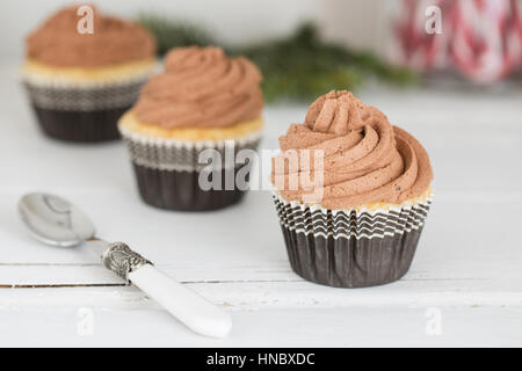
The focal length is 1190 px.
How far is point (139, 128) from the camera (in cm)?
60.5
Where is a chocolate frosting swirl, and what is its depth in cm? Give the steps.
Pixel: (355, 155)
Edge pixels: (281, 137), (432, 177)
Size in the image = √((432 − 281)² + (177 − 137)²) = 156 px
True size ≈ 6.6 cm
Depth = focal length × true size ÷ size in the image = 1190 × 6.6 ÷ 156 = 50.3 cm
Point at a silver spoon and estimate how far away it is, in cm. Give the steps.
Pixel: (121, 261)
Edge pixels: (23, 198), (227, 331)
Size in the image = √((227 − 23)² + (331 − 198)²) = 244 px
True size ≈ 10.4 cm
Depth = focal length × true size ÷ size in the image = 1190 × 10.4 ÷ 244 = 50.7 cm
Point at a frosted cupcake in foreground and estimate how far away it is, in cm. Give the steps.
Pixel: (350, 194)
Edge pixels: (341, 92), (360, 286)
Size in the image = √((360 − 341)² + (286 − 92)²) = 195 px
True size ≈ 8.3 cm
Depth = focal length × true size ÷ size in the image = 1190 × 8.3 ÷ 195 = 50.7 cm
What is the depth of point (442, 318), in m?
0.485
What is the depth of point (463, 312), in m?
0.491
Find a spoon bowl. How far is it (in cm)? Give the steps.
Pixel: (55, 220)
Edge pixels: (19, 203), (93, 237)
Size in the image = √((93 − 19)² + (237 − 203)²) = 81 px
True size ≈ 3.9 cm
Depth = focal length × true size ÷ size in the image = 1190 × 3.9 ÷ 81 = 57.3 cm
